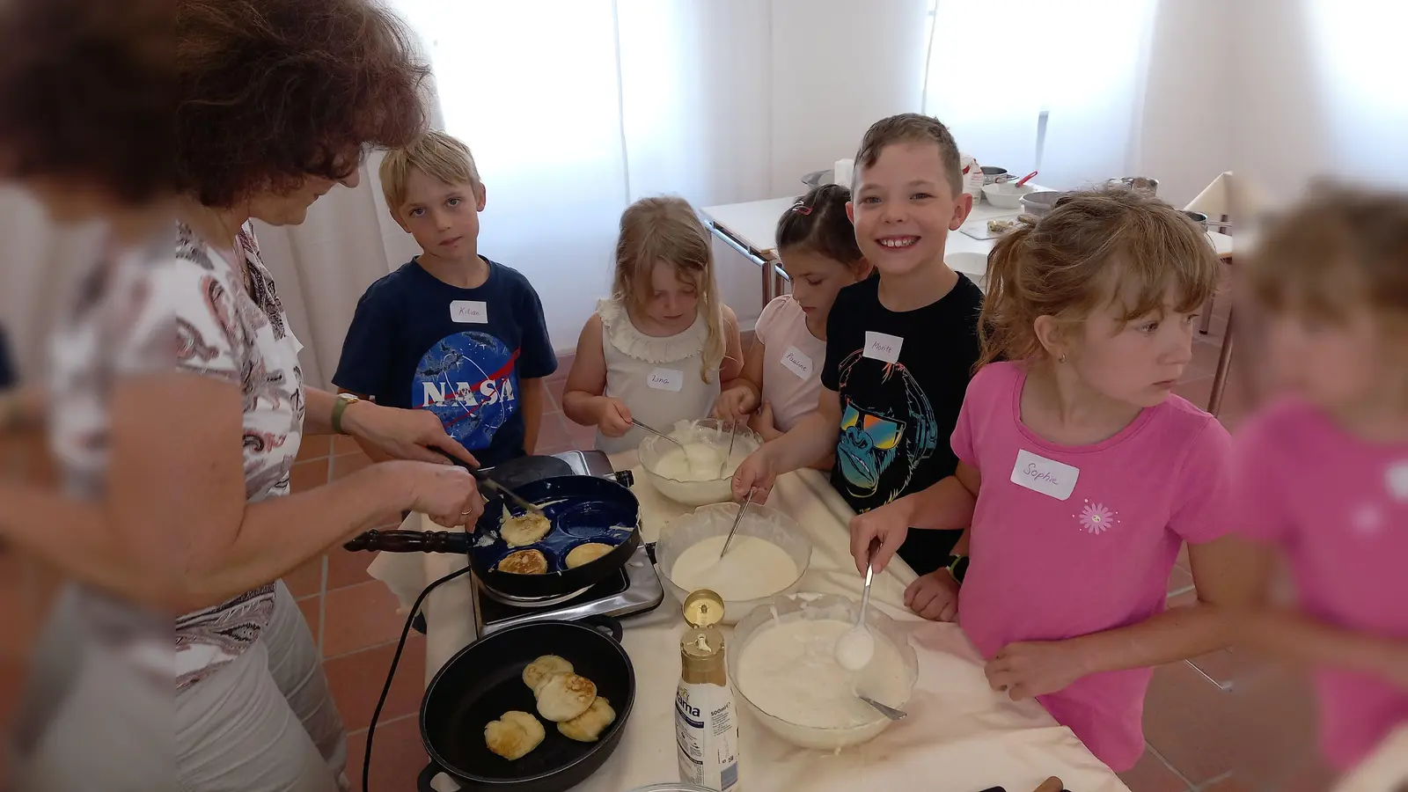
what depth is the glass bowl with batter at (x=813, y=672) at About 128.4 cm from the camera.
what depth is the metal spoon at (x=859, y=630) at About 128.7 cm from the camera.
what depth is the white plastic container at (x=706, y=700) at About 102.4 cm from the camera.
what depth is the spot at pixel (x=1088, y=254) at About 126.0 cm from the camera.
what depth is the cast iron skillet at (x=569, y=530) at About 161.0 cm from the camera.
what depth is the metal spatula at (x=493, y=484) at About 155.3 cm from the camera.
